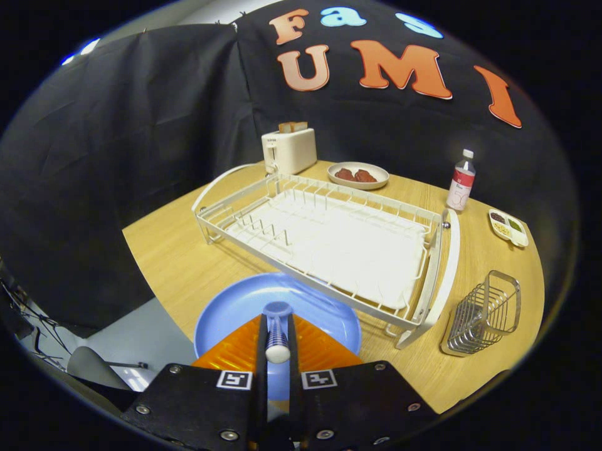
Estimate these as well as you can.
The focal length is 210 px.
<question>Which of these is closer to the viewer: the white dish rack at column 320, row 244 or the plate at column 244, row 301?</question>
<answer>plate</answer>
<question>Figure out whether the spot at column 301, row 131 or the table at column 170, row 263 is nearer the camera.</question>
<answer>table at column 170, row 263</answer>
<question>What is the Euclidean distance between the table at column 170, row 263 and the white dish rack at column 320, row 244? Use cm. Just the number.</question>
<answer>28.4</answer>
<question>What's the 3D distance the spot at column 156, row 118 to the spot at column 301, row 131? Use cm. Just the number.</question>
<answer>64.9</answer>
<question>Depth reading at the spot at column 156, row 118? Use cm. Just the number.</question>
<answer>60.9</answer>
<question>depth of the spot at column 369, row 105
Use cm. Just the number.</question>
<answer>60.5</answer>
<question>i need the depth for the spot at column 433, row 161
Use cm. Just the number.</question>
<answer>57.9</answer>
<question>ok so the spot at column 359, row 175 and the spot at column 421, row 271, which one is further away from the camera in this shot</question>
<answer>spot at column 359, row 175</answer>
